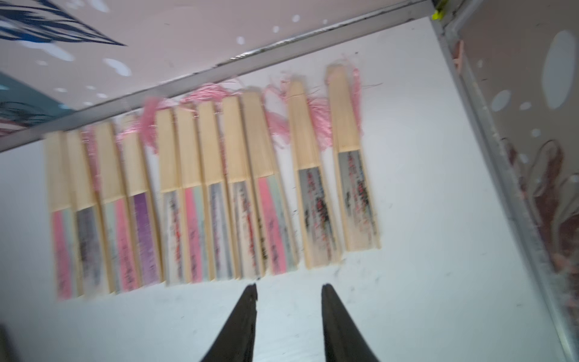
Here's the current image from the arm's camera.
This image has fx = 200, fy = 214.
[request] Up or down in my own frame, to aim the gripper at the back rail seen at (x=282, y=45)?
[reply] up
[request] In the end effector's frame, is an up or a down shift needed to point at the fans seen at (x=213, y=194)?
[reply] down
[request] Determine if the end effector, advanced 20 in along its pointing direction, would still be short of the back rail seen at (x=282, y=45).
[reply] No.
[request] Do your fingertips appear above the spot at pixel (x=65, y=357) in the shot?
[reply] Yes.
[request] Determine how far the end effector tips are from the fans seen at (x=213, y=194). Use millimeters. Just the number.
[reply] 181
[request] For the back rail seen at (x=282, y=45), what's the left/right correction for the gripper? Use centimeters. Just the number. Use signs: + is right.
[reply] -1.0
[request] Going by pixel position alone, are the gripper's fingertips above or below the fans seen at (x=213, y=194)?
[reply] Below.
